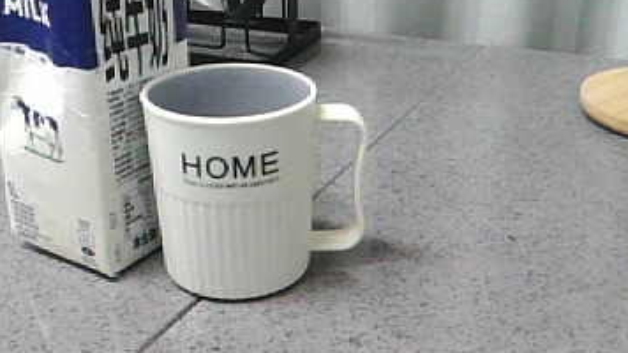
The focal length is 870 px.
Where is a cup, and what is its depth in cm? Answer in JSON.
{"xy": [239, 180], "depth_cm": 39.0}
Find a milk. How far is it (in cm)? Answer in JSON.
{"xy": [76, 83], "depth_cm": 39.1}
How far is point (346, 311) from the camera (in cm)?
41.9
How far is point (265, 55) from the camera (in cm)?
76.6
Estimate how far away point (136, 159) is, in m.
0.429
